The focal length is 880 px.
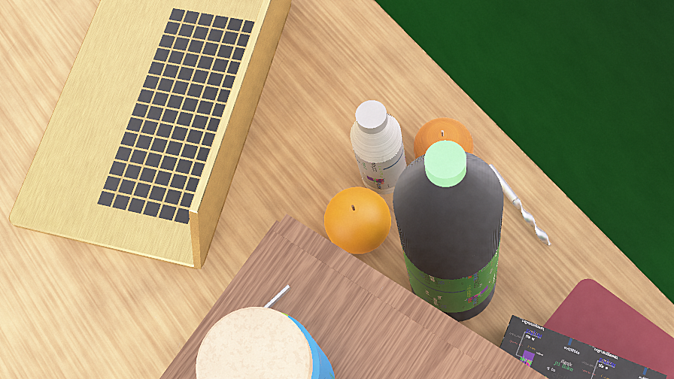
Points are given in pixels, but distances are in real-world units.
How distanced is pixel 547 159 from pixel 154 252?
3.146 feet

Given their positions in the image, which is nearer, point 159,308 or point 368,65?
point 159,308

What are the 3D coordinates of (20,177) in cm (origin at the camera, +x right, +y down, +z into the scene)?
(-37.1, -1.4, 103.6)

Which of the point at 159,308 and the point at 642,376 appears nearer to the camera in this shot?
the point at 642,376

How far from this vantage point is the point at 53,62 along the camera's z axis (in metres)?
1.091

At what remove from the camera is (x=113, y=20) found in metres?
1.088

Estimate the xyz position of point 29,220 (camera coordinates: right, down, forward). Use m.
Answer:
(-0.348, 0.035, 0.999)

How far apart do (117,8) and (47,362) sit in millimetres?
437

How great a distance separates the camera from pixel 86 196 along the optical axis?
1.000 m

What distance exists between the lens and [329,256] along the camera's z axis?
0.631 m

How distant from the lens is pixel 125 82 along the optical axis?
3.449 ft

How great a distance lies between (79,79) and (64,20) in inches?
3.98

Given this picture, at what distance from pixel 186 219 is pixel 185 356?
36.8 cm

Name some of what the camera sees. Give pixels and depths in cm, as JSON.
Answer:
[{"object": "bottle", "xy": [377, 147], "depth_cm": 86.3}, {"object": "laptop", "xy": [152, 125], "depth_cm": 102.2}]

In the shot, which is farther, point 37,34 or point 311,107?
point 37,34

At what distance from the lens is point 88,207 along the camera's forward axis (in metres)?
0.995

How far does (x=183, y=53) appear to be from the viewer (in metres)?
1.054

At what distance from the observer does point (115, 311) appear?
0.956 m
